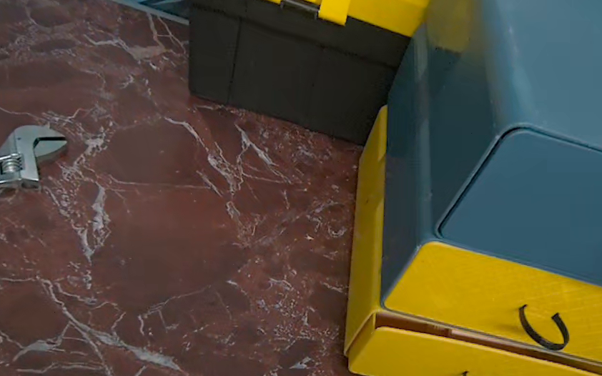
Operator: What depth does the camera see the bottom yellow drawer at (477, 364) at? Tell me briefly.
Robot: The depth is 12.4 inches.
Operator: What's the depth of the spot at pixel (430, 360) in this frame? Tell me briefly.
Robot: The spot at pixel (430, 360) sits about 12.5 inches away.
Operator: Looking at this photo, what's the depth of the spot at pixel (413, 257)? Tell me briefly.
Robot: The camera is 10.2 inches from the spot at pixel (413, 257).
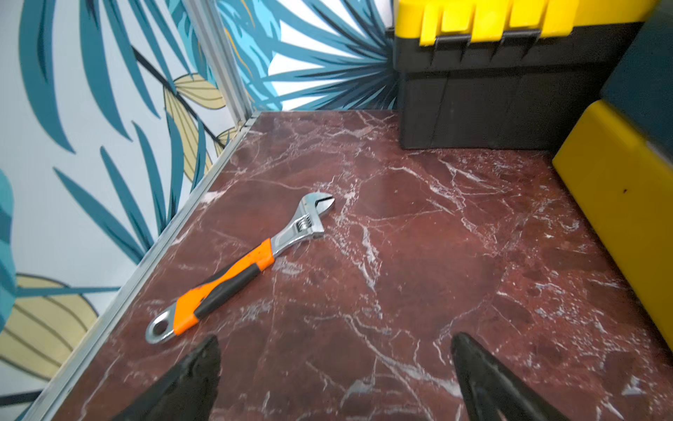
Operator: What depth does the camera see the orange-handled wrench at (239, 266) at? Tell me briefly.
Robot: The depth is 8.8 inches.
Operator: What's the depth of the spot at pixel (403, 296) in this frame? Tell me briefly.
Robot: The spot at pixel (403, 296) sits about 8.1 inches away.
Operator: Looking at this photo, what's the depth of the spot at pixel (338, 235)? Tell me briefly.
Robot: The camera is 9.9 inches from the spot at pixel (338, 235).
